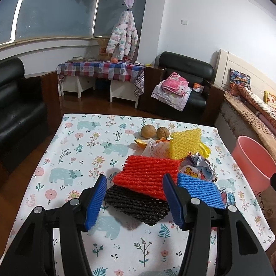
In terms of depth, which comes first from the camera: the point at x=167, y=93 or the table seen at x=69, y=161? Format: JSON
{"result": "table seen at x=69, y=161"}
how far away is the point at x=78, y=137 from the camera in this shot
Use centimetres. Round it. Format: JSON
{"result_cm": 30}
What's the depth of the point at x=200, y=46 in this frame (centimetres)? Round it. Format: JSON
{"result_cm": 146}
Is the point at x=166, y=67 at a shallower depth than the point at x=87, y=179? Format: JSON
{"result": false}
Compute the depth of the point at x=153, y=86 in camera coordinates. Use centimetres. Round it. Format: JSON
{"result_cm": 134}
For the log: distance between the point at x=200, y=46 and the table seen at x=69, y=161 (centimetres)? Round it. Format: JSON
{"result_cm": 217}
